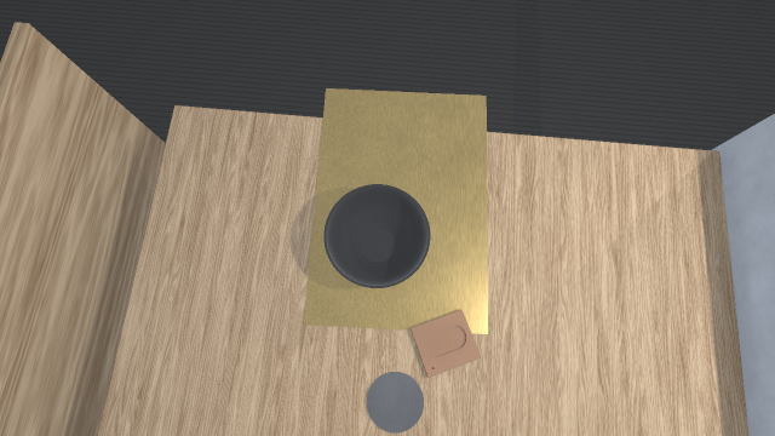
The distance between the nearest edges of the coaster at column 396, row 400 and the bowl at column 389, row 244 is 13.6 cm.
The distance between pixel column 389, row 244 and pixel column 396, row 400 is 24.0 cm.
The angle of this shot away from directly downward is 15 deg.
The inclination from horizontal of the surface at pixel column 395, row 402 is 0 deg.
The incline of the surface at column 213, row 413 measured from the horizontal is 0 deg.
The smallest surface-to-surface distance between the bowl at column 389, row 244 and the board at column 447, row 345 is 8.1 cm.
